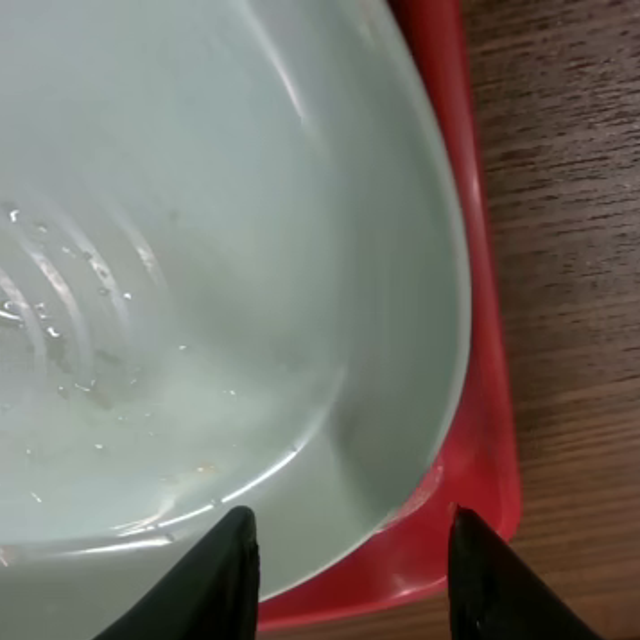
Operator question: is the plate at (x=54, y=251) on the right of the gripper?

No.

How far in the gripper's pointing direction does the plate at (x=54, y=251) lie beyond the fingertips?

0.5 in.

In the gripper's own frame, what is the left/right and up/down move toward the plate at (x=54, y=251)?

1.8 in to the left / 1.7 in up.

